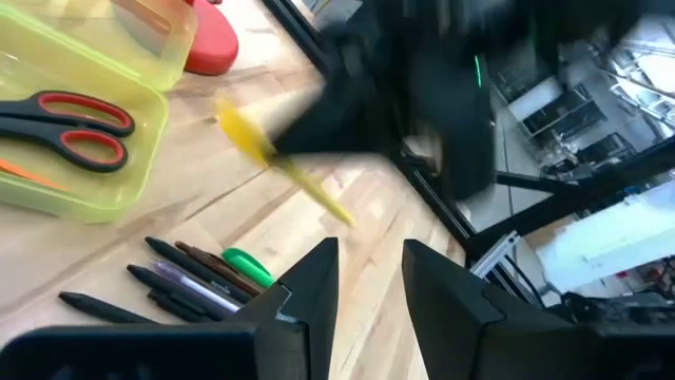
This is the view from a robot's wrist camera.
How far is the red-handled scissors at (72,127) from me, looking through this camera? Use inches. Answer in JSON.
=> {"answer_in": 10.6}
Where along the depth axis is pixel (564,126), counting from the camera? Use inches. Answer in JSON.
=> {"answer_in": 141.2}
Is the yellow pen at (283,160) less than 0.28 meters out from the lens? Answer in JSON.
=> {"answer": true}
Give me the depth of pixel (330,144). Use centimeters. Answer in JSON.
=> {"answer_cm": 20.6}
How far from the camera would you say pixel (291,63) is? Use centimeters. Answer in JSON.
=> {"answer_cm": 60.9}
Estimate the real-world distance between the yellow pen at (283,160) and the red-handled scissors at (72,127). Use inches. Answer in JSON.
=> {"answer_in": 7.6}
